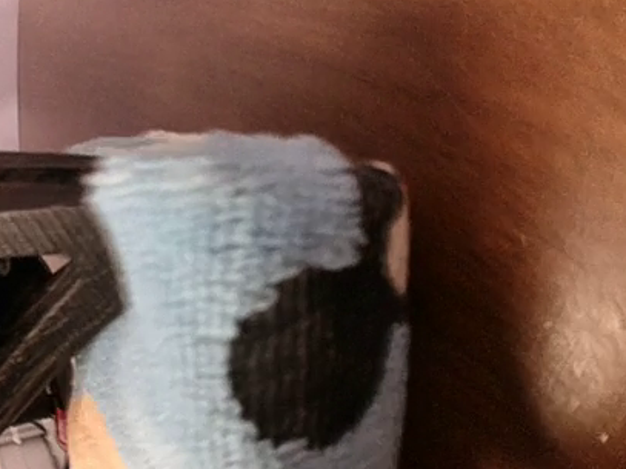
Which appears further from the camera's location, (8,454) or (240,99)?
(8,454)

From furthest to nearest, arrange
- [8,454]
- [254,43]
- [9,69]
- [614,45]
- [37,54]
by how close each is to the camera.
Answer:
[8,454]
[9,69]
[37,54]
[254,43]
[614,45]

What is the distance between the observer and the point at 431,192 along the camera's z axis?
70 mm

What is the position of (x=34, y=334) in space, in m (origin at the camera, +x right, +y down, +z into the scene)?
(-0.049, 0.017, 0.082)

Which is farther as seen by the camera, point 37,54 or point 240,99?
point 37,54

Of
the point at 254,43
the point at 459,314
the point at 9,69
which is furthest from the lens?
the point at 9,69

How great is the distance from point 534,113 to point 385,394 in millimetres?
38

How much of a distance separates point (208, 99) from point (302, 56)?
3.6 centimetres

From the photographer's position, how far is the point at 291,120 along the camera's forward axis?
9.3 centimetres

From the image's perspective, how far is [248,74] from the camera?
10.2cm

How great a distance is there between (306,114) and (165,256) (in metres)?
0.041

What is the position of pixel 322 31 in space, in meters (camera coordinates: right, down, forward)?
(0.002, -0.034, 0.082)

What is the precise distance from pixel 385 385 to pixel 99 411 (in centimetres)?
5.0

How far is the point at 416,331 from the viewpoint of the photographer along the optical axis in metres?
0.076

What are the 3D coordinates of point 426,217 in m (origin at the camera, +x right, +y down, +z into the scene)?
(0.016, -0.002, 0.071)

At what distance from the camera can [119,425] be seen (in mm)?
73

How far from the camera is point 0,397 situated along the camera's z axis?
0.279ft

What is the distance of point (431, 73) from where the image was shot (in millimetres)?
67

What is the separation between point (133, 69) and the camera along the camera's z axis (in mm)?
154

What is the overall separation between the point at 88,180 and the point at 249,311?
37mm

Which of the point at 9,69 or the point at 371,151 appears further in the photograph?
the point at 9,69

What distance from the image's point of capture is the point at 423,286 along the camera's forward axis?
2.90 inches
